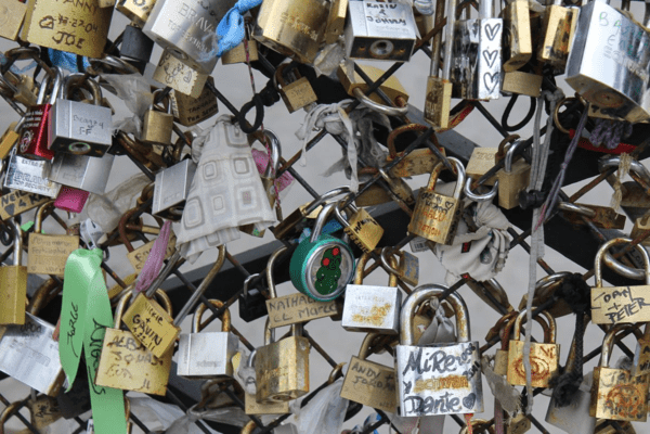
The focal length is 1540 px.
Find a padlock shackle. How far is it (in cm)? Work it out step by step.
Pixel: (202, 311)
Edges: (194, 318), (230, 315)
Span in pixels = sqrt((230 - 194)^2 + (318 - 315)^2) = 36 px
Actual span ≈ 2.4 cm
Distance from the camera = focal length * actual span / span in pixels = 1540 * 2.4 / 36 = 102.7 cm
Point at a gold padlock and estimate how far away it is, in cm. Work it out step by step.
Pixel: (132, 357)
Edges: (127, 293), (135, 391)
Span in pixels = sqrt((135 - 127)^2 + (391 - 293)^2) = 98 px
Actual span ≈ 6.4 cm
Distance from the camera = focal length * actual span / span in pixels = 1540 * 6.4 / 98 = 100.6 cm
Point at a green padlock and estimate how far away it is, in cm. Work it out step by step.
Pixel: (322, 263)
Edges: (320, 301), (328, 203)
Span in pixels = sqrt((328 - 320)^2 + (301 - 203)^2) = 98 px
Actual span ≈ 5.9 cm
Distance from the camera = focal length * actual span / span in pixels = 1540 * 5.9 / 98 = 92.7 cm
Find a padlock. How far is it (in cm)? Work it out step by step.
Pixel: (438, 365)
Edges: (428, 285), (443, 413)
Span in pixels = sqrt((443 - 428)^2 + (413 - 285)^2) = 129 px
Actual span ≈ 7.6 cm
Distance from the camera = focal length * actual span / span in pixels = 1540 * 7.6 / 129 = 90.7 cm
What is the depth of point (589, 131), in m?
0.890
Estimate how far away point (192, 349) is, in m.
0.986
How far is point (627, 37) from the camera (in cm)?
81.7
